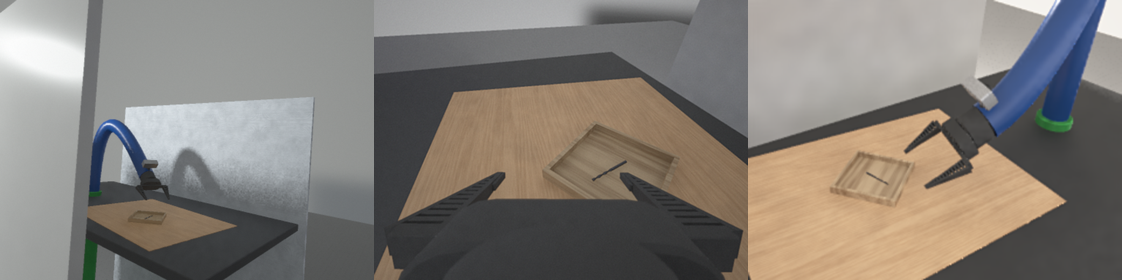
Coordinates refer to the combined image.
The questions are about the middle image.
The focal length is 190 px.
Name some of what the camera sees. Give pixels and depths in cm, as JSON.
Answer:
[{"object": "tray", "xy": [602, 157], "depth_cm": 24.3}]

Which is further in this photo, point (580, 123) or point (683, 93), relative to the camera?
point (683, 93)

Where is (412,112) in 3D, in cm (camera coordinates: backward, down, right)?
(-31.8, -4.6, -25.3)

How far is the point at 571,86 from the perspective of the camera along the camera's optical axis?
39.5 centimetres

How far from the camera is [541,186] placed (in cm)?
21.2

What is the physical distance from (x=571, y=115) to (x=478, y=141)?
15.2cm

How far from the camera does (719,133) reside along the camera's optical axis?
0.949 ft

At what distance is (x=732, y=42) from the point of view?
0.51 m

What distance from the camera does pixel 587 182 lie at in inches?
8.40

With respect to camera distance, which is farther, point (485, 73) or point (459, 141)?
point (485, 73)

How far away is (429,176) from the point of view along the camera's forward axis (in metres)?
0.22

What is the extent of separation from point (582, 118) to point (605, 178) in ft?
0.41

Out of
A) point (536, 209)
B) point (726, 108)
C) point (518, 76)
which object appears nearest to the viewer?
point (536, 209)

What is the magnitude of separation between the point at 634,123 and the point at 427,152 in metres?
0.31

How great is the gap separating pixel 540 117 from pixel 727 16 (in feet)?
1.98

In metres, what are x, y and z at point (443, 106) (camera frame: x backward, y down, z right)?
(-0.332, -0.059, -0.209)

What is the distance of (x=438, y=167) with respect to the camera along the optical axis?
23.1cm

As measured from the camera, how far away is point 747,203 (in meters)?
0.20
